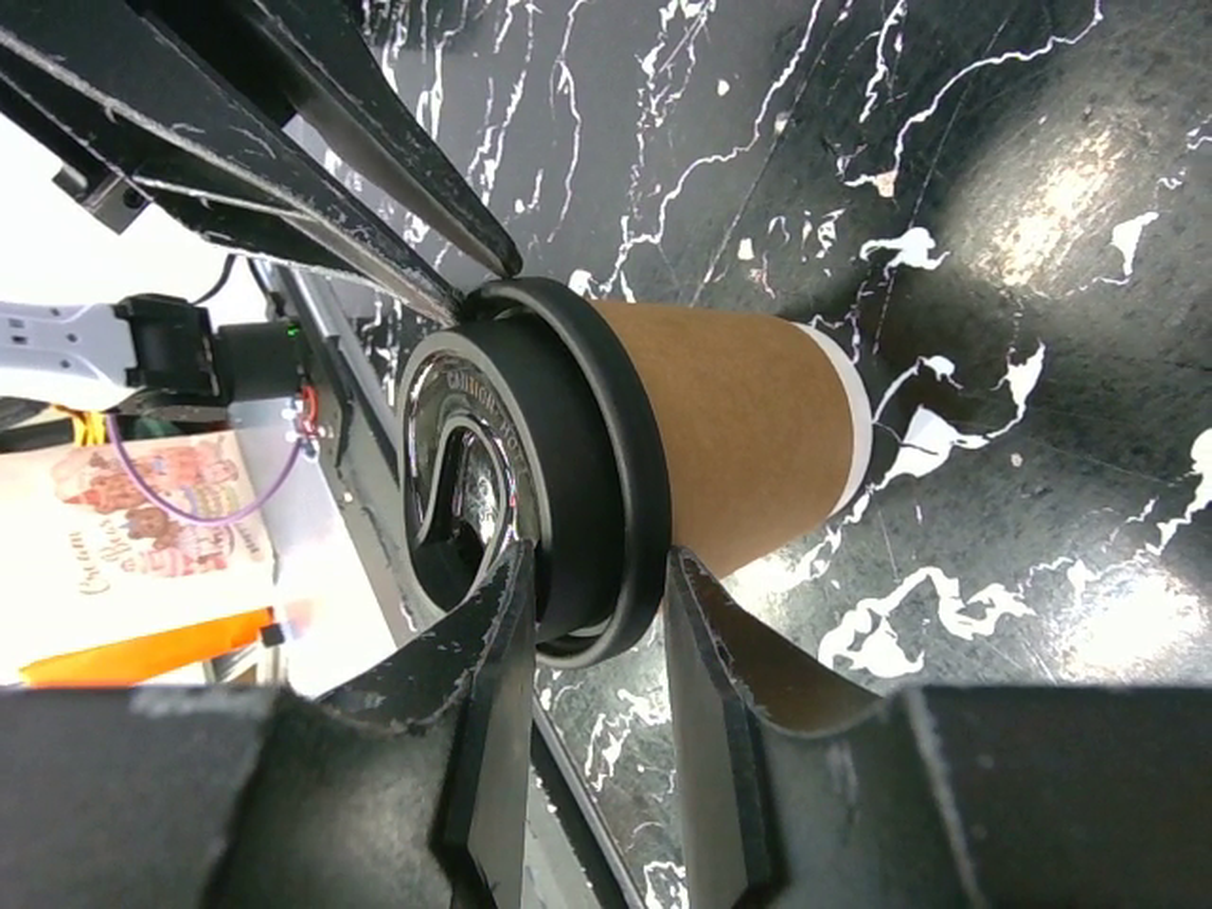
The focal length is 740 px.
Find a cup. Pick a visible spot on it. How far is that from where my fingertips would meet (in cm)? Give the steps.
Where the fingertips would meet: pixel (604, 559), depth ≈ 14.9 cm
Cup: pixel (739, 427), depth ≈ 16.0 cm
Forward = object depth - fingertip depth = 16.0 - 14.9 = 1.1 cm
Right of the fingertips ≈ 2.9 cm
Down from the fingertips ≈ -2.7 cm
Distance = sqrt(forward^2 + right^2 + down^2) = sqrt(1.1^2 + 2.9^2 + (-2.7)^2) = 4.1 cm
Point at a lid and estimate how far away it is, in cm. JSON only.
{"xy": [570, 476], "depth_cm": 13.6}
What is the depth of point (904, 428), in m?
0.19
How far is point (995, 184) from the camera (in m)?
0.16
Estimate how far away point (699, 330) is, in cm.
16.8
